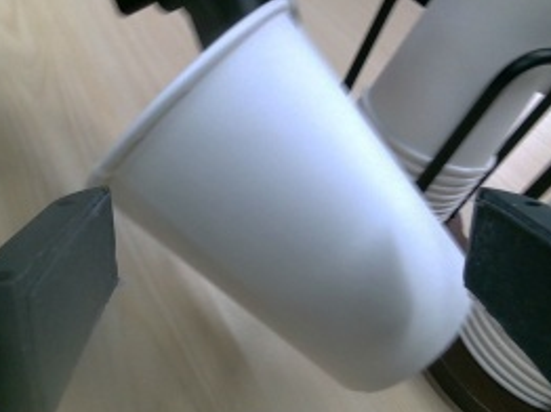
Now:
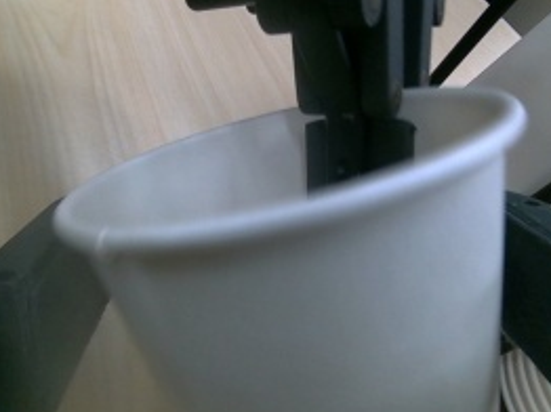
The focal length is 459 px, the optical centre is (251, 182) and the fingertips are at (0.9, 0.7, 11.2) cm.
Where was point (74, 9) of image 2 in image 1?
[44, 62]
